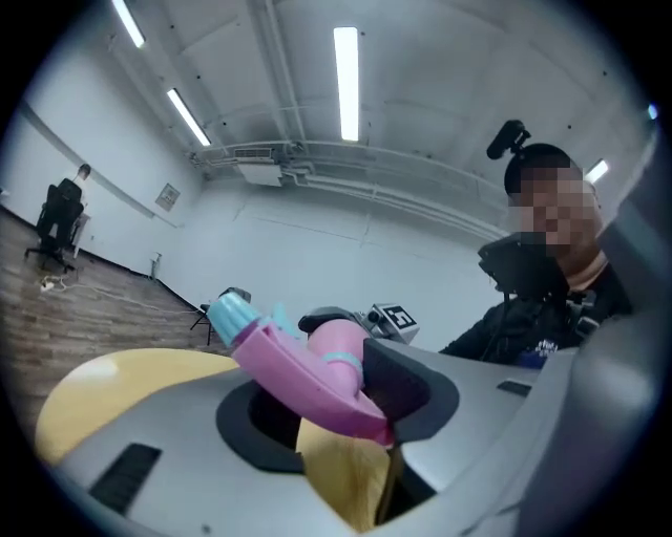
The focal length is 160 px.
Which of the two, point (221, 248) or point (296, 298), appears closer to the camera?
point (296, 298)

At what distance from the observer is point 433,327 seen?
2333mm

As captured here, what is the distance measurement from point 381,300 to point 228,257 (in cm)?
308.1

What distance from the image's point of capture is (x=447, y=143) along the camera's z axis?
197.9 cm

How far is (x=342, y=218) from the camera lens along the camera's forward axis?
9.782 feet

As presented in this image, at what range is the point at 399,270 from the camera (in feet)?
8.665

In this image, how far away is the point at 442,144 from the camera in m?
2.038

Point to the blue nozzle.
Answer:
(234, 314)

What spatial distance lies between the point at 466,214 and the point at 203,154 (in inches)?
237.04

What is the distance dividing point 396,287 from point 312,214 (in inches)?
82.76

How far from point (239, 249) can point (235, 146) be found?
205.8cm

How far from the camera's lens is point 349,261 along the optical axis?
8.989 ft

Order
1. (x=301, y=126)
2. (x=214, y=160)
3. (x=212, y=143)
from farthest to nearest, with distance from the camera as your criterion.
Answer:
(x=214, y=160), (x=212, y=143), (x=301, y=126)

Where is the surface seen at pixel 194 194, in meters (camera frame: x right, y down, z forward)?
(-3.999, -2.038, 3.408)

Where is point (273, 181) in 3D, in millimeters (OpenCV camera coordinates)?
(-1304, -1783, 3008)

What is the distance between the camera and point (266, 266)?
9.184 ft

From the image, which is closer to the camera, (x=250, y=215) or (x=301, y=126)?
(x=301, y=126)

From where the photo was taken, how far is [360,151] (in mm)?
2642
